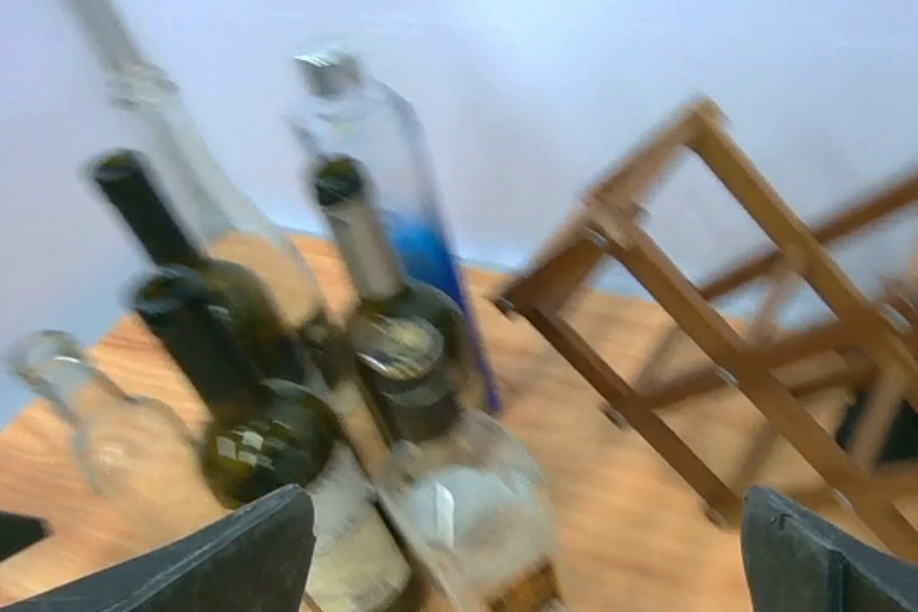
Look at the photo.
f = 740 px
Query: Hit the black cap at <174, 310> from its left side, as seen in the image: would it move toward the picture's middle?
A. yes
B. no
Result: A. yes
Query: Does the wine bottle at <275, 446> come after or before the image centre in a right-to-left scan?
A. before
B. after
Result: B. after
